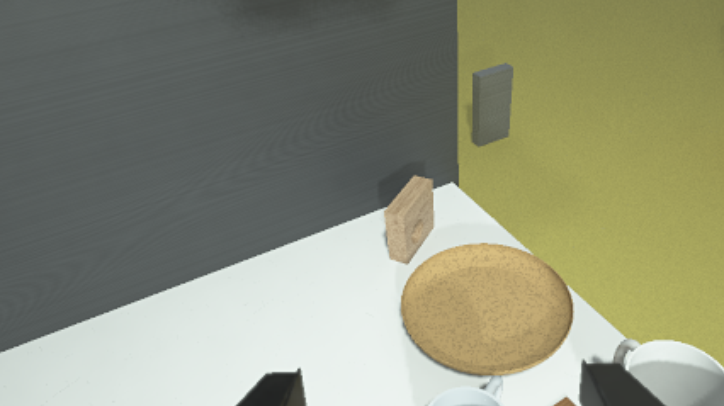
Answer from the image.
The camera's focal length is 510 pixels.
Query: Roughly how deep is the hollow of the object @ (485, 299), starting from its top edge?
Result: approx. 2 cm
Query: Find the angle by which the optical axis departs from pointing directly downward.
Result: approx. 54 deg
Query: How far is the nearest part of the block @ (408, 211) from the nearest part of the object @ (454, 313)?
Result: approx. 3 cm
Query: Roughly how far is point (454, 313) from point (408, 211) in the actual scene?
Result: approx. 14 cm
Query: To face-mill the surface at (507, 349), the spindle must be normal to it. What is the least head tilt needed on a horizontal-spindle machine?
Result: approx. 90 deg
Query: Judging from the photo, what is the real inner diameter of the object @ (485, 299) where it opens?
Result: approx. 20 cm
